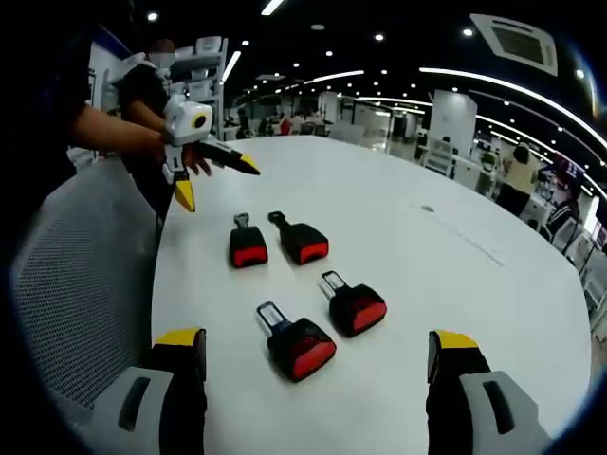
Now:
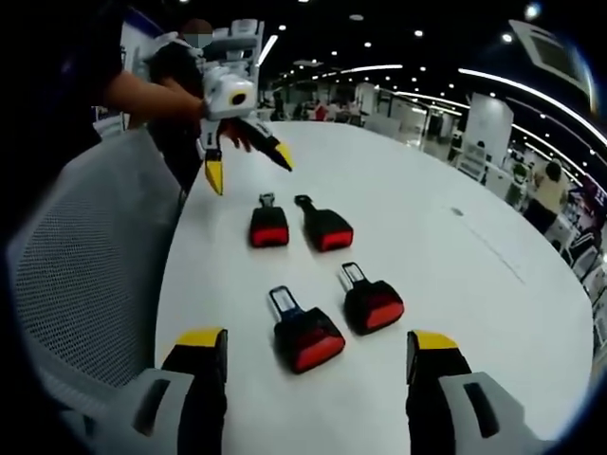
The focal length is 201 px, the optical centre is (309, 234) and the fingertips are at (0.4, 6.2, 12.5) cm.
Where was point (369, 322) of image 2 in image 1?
[355, 325]
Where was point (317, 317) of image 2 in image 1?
[305, 326]
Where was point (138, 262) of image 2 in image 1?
[124, 293]
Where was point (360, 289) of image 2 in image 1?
[342, 295]
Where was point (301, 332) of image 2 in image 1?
[293, 342]
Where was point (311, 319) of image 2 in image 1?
[300, 329]
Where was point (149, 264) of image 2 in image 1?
[134, 295]
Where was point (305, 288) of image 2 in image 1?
[290, 301]
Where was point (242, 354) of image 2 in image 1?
[239, 369]
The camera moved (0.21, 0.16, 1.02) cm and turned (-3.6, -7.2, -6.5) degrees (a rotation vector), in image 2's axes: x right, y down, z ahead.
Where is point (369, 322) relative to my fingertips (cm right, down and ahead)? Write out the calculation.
In image 1: (355, 325)
Lens distortion: small
Without the rotation = (355, 325) rotated by (3.6, 7.2, 6.5) degrees = (371, 319)
Shift in y = 319 − 322 = -3 px, too small to triangulate
Depth by eye ≈ 16.8 cm
Right of the camera ≈ 5.5 cm
Down from the camera ≈ 8.2 cm
From the fingertips = (right, down, depth) − fingertips = (5.5, 8.2, 16.8) − (0.4, 6.2, 12.5) = (5.1, 2.0, 4.3) cm
Between the fingers? no
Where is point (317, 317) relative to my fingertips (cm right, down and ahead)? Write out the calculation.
In image 1: (305, 326)
Lens distortion: small
Without the rotation = (305, 326) rotated by (3.6, 7.2, 6.5) degrees = (321, 312)
Shift in y = 312 − 317 = -5 px, too small to triangulate
Depth by eye ≈ 16.4 cm
Right of the camera ≈ 0.6 cm
Down from the camera ≈ 7.2 cm
From the fingertips = (right, down, depth) − fingertips = (0.6, 7.2, 16.4) − (0.4, 6.2, 12.5) = (0.2, 1.0, 3.9) cm
Between the fingers? no
